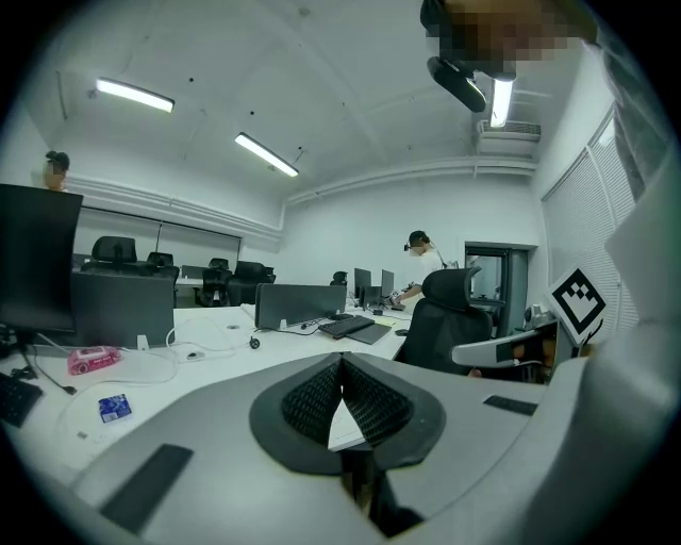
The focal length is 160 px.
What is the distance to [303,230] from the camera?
3.616 m

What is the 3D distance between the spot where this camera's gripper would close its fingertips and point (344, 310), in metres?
1.297

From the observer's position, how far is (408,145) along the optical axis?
7.185 feet

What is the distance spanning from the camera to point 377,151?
2.398m

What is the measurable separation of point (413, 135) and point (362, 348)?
3.082 meters

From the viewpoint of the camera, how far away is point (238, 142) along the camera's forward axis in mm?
1649

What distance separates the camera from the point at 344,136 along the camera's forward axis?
223.8 cm

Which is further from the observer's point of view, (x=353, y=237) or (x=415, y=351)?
(x=353, y=237)

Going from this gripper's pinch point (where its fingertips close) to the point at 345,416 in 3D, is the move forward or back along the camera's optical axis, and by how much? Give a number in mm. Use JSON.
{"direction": "forward", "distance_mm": 178}

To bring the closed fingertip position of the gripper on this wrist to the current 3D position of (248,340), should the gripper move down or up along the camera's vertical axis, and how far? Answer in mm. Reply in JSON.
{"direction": "down", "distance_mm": 240}

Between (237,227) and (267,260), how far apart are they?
45.57 inches

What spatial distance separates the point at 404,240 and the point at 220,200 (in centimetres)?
341.2

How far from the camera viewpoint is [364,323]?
100.1 centimetres

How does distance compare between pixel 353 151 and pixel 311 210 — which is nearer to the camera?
pixel 353 151

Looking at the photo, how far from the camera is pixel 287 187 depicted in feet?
11.847

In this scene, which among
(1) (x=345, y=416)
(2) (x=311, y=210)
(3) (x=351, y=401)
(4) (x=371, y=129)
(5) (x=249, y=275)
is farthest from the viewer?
(2) (x=311, y=210)

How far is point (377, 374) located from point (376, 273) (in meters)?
2.658

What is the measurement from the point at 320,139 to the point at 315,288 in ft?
9.159

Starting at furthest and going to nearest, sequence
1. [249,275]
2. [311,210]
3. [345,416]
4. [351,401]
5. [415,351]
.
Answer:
[311,210] > [249,275] > [415,351] > [345,416] > [351,401]

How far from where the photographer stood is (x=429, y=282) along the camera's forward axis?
710 mm

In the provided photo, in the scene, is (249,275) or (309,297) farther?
(249,275)

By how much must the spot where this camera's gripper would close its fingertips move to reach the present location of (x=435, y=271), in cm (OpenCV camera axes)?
(45.0, -7.0, 59.9)

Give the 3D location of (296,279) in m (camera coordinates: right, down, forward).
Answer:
(-1.015, 0.094, 3.596)

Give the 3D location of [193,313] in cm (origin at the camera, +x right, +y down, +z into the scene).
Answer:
(-95.0, 24.6, 80.5)

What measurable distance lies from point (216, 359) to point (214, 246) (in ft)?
11.774

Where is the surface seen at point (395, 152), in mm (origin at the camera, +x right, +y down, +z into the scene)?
(987, -2222, 2411)

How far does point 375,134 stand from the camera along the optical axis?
6.764ft
